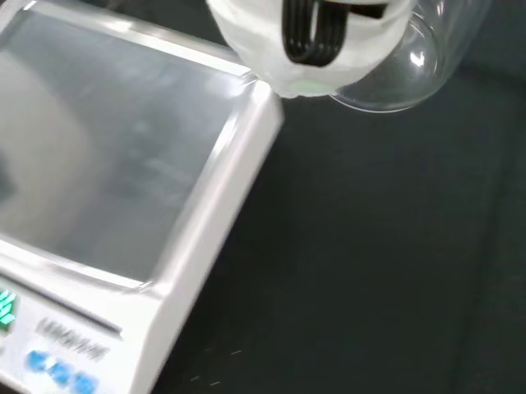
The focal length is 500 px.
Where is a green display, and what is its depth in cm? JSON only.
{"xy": [8, 297], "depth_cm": 29.3}
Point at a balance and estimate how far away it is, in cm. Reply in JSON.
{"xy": [137, 129], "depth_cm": 30.0}
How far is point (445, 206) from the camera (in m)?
0.339
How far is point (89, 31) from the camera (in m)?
0.329
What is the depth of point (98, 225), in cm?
27.8
